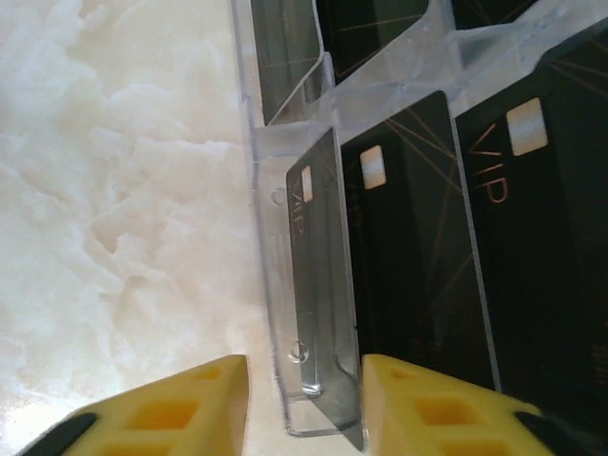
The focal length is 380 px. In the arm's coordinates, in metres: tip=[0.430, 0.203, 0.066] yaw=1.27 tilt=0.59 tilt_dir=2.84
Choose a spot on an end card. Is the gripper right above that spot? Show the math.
End card: pixel (323, 285)
Going straight down, the gripper lands at: (305, 358)
Error right in the image ≈ 0.005 m
Error up in the image ≈ 0.021 m
Image right, in the arm's axes = (cos(yaw), sin(yaw)) = (cos(1.27), sin(1.27)) = (0.296, 0.955)
Image up, in the arm's axes = (-sin(yaw), cos(yaw)) = (-0.955, 0.296)
Move = error right × image right + error up × image up = 0.005 × (0.296, 0.955) + 0.021 × (-0.955, 0.296) = (-0.019, 0.011) m
New position = tip + move = (0.430, 0.203) + (-0.019, 0.011) = (0.411, 0.214) m
Distance to move = √((-0.019)² + 0.011²) = 0.022 m
Lined up (within 0.02 m)? 0.022 ≥ 0.02, so no
